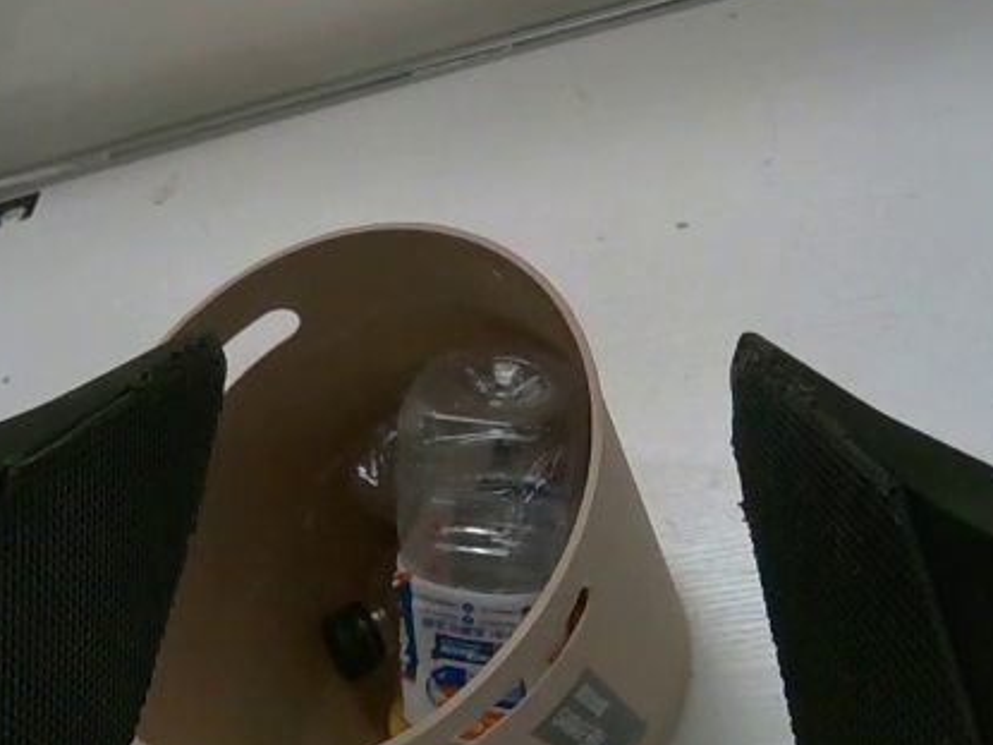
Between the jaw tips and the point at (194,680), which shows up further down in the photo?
the point at (194,680)
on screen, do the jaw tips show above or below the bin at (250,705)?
above
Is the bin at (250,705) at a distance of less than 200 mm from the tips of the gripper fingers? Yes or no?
no
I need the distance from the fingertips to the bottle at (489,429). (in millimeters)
about 183 mm
